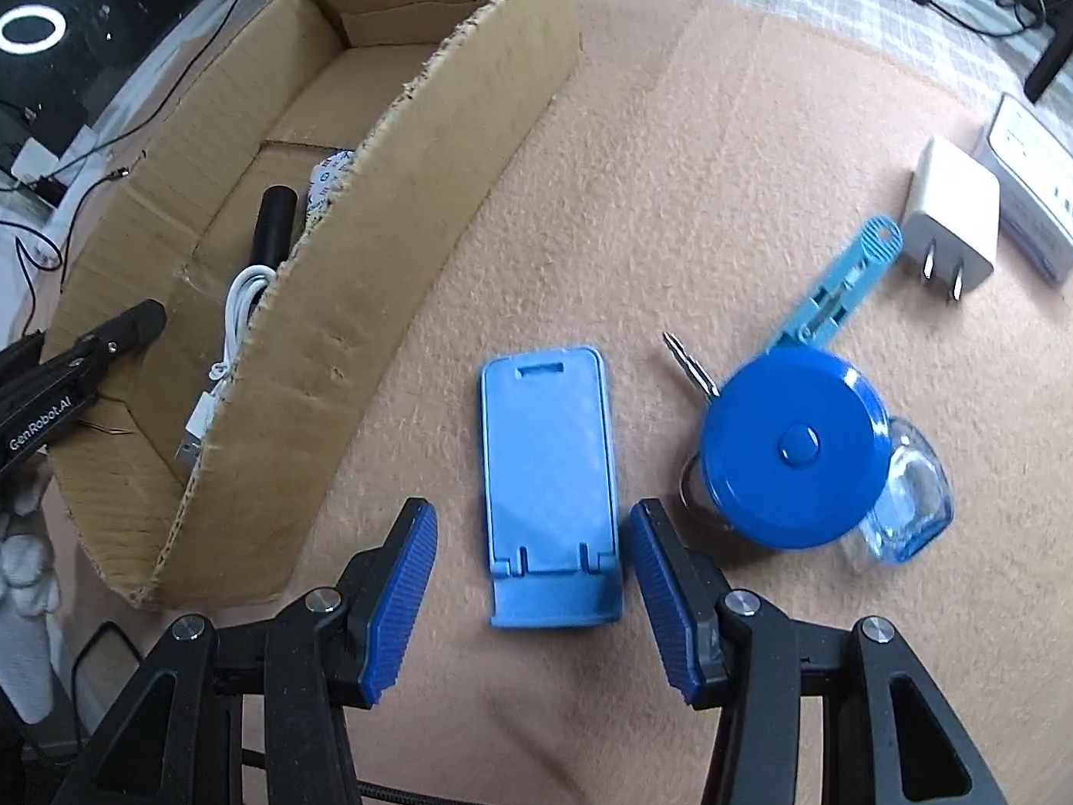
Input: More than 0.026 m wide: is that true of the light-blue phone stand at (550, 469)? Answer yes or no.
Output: yes
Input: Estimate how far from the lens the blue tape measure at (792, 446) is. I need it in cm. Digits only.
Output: 9.9
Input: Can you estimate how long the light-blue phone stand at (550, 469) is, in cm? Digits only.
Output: 7.9
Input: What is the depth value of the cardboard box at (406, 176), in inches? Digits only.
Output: 4.4
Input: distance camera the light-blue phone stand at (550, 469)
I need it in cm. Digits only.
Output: 12.9
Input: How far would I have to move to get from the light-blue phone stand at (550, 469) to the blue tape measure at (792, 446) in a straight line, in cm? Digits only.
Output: 6.4
